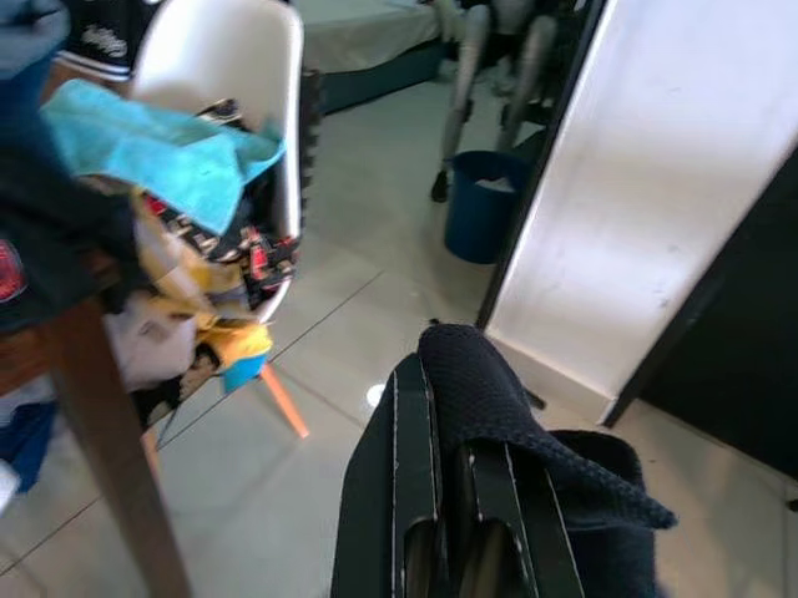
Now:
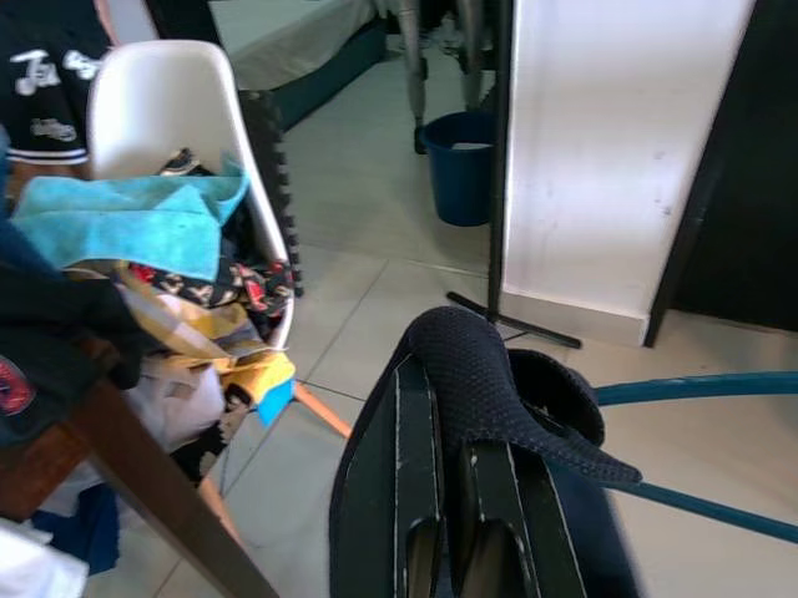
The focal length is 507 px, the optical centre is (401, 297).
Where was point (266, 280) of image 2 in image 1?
[272, 251]
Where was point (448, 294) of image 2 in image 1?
[431, 320]
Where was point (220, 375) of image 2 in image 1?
[197, 330]
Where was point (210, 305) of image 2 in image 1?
[209, 258]
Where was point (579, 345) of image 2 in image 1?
[542, 406]
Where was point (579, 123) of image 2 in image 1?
[607, 197]
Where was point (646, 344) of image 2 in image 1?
[606, 424]
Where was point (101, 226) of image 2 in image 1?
[128, 146]
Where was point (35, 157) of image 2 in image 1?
[78, 63]
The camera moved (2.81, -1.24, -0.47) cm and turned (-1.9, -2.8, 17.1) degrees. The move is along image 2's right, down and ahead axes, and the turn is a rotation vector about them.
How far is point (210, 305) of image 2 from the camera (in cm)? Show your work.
Same point in image 1: (209, 258)
Lens distortion: small
Corrected for the turn = (209, 258) rotated by (1.9, 2.8, -17.1) degrees = (231, 296)
Disparity in x = 231 - 210 = 21 px
Pixels from centre = 231 - 401 = -170 px
Depth = (focal length * move right - pixels from centre * move ahead) / disparity = (507 * 2.81 - (-170) * (-0.47)) / 21 = (1424.67 - 79.9) / 21 = 1344.77 / 21 = 64.0 cm
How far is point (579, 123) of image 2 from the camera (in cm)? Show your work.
Same point in image 1: (607, 197)
Lens distortion: small
Corrected for the turn = (607, 197) rotated by (1.9, 2.8, -17.1) degrees = (596, 116)
Disparity in x = 596 - 579 = 17 px
Pixels from centre = 596 - 401 = 195 px
Depth = (focal length * move right - pixels from centre * move ahead) / disparity = (507 * 2.81 - 195 * (-0.47)) / 17 = (1424.67 - (-91.65)) / 17 = 1516.32 / 17 = 89.2 cm
